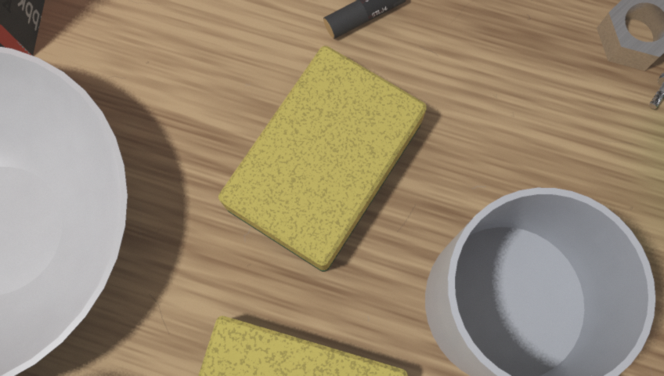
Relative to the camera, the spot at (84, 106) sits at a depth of 36.6 cm.
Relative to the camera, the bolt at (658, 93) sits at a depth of 40.8 cm.
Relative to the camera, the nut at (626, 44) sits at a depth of 40.1 cm.
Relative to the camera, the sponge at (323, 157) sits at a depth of 37.7 cm.
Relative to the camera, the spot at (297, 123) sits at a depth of 38.2 cm.
